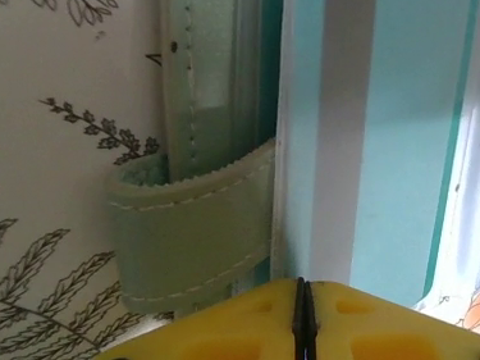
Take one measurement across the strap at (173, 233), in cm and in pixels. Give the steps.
Physical span ≈ 2.6 cm
Endpoints: (115, 242), (270, 219)
Apparent span = sqrt((270 - 115)^2 + (242 - 219)^2) = 157 px
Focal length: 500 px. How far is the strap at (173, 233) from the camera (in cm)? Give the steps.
Depth = focal length * physical span / apparent span = 500 * 2.6 / 157 = 8.3 cm
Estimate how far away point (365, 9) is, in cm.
8.8
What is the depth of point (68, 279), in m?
0.082
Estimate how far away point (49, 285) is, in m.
0.080
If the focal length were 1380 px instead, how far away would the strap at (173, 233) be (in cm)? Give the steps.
Depth = focal length * physical span / apparent span = 1380 * 2.6 / 157 = 22.9 cm
